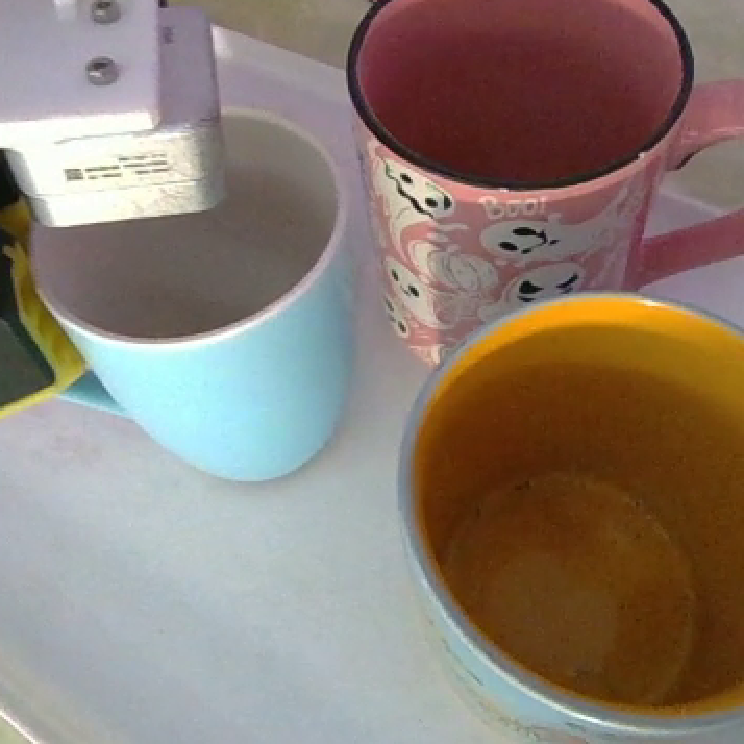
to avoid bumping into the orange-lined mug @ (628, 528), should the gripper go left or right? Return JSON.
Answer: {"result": "left"}
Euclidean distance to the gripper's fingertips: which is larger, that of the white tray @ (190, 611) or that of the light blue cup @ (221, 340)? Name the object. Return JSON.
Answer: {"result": "white tray"}
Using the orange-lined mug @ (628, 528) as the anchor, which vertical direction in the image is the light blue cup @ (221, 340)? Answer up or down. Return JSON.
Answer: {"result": "up"}
